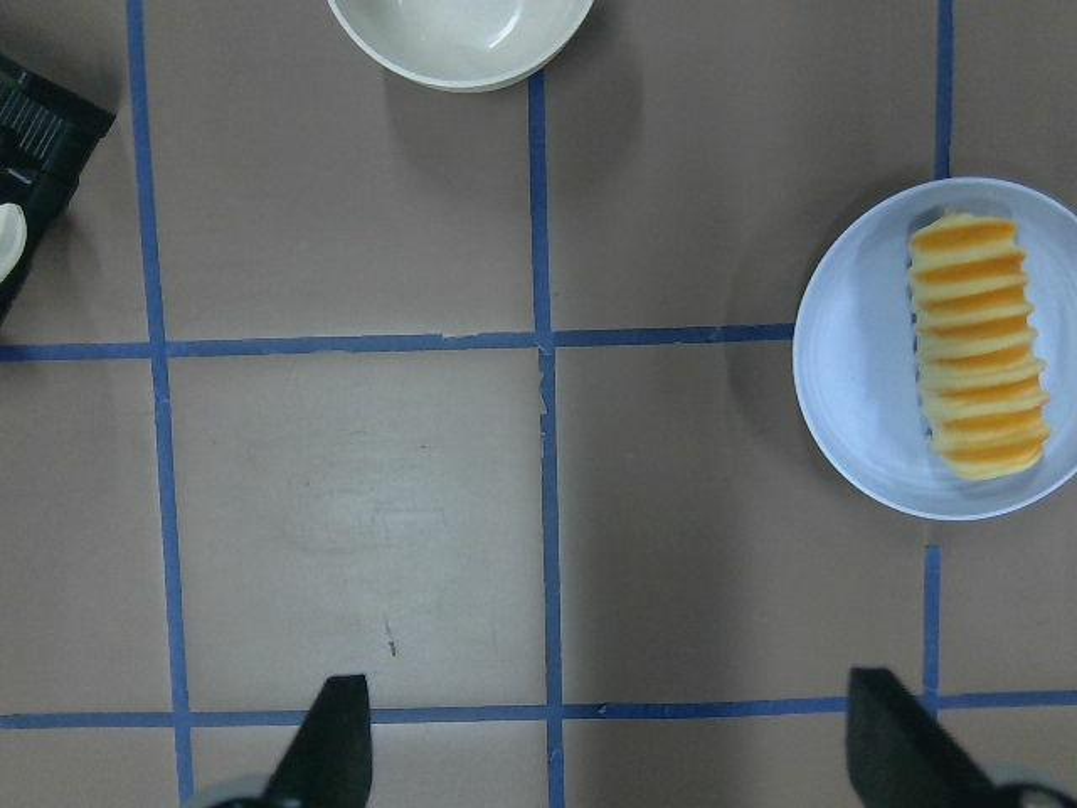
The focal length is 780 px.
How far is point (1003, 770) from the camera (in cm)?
50.5
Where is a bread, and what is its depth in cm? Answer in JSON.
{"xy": [978, 366], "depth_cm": 43.8}
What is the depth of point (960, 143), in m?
0.470
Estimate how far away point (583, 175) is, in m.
0.471
